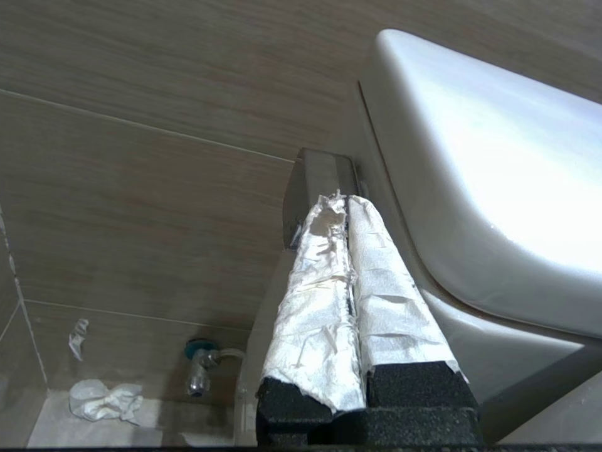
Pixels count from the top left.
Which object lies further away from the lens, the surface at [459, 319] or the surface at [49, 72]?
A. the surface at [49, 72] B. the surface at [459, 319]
A
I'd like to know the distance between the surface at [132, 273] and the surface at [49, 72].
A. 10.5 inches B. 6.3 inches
A
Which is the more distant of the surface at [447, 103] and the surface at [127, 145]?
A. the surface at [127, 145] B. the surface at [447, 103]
A
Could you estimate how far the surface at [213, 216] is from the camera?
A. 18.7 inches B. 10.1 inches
A
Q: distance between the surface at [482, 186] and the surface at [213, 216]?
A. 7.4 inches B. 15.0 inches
B
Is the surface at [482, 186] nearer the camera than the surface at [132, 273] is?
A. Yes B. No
A
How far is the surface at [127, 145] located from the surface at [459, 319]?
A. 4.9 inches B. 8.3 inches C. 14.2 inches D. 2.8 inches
C
